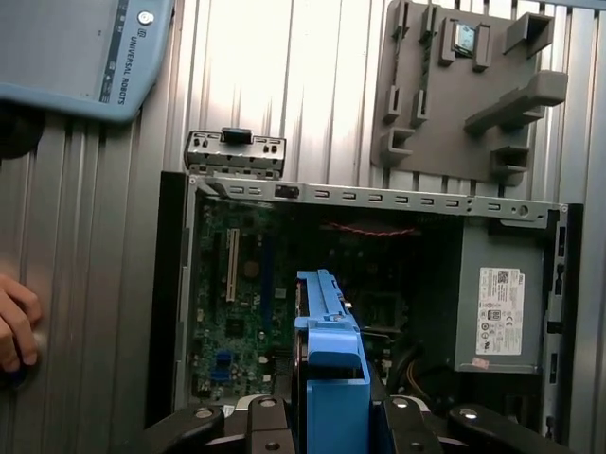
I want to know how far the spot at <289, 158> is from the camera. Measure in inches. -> Close to 18.8 in.
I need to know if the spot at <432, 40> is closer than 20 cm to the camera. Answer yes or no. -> no
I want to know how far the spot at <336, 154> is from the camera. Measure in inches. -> Roughly 18.9 in from the viewpoint.
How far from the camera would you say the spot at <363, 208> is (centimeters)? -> Estimated at 31.3 cm.
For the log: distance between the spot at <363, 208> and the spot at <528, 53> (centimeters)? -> Close to 37.6 cm.
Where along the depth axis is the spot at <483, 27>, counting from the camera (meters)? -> Its depth is about 0.481 m.
